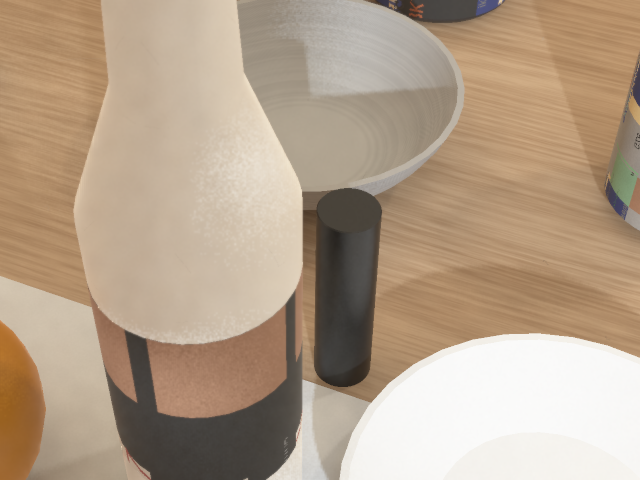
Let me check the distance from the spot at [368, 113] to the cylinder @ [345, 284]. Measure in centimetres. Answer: 17.0 cm.
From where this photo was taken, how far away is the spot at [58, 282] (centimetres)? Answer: 45.0 cm.
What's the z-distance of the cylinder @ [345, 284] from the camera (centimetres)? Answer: 37.2 cm.
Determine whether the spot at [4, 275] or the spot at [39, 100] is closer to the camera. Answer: The spot at [4, 275].
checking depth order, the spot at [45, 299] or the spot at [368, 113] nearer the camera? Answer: The spot at [45, 299].
